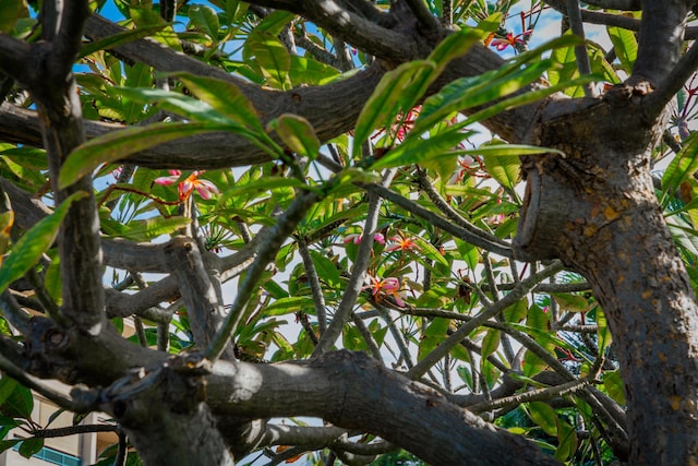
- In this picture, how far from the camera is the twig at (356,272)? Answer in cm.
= 221
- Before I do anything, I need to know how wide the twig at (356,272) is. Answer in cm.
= 3
